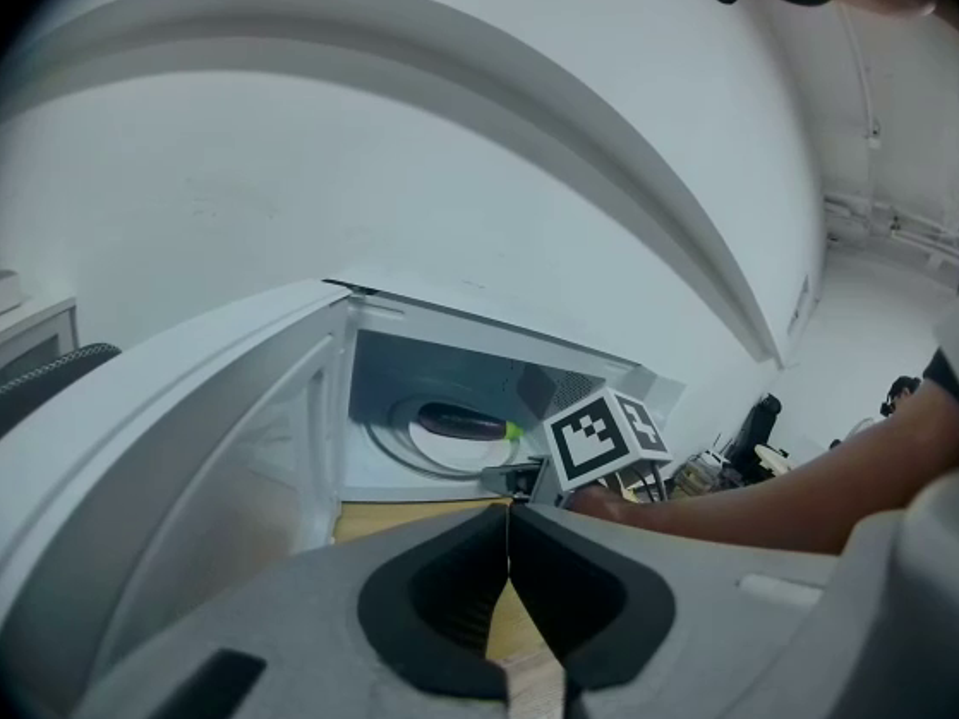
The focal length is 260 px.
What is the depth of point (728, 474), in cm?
182.7
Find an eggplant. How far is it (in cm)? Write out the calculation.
Pixel: (458, 419)
Endpoints: (419, 413), (518, 437)
Size in the image = sqrt((518 - 419)**2 + (437 - 413)**2) = 102 px
Real size ~ 16.6 cm
Depth = focal length * real size / size in the image = 260 * 16.6 / 102 = 42.3 cm
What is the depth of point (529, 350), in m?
0.244
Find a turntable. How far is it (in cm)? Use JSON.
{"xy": [407, 447], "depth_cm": 34.0}
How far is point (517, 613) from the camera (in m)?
0.227
